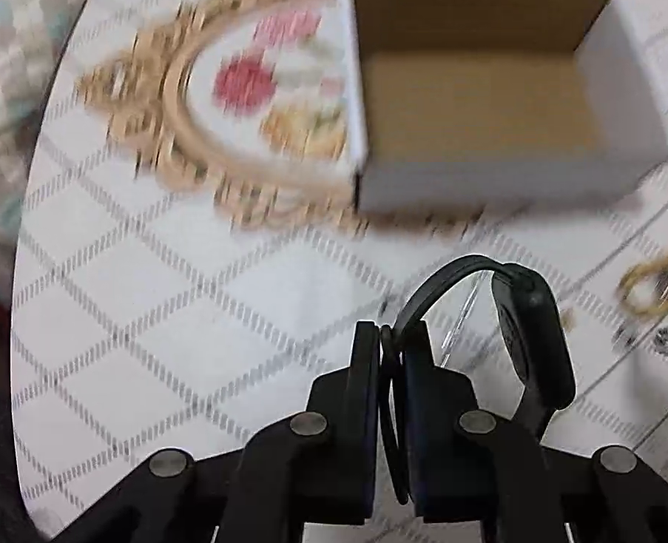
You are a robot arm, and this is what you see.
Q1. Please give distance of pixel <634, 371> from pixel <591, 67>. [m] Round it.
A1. My estimate is 0.21 metres.

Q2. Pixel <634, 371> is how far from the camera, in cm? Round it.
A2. About 24 centimetres.

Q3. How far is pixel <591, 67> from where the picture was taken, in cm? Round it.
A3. The camera is 26 centimetres from pixel <591, 67>.

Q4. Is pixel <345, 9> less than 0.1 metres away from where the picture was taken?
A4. no

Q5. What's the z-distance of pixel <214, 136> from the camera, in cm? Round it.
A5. Maybe 27 centimetres.

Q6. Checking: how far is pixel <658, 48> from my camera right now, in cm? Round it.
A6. Pixel <658, 48> sits about 28 centimetres away.

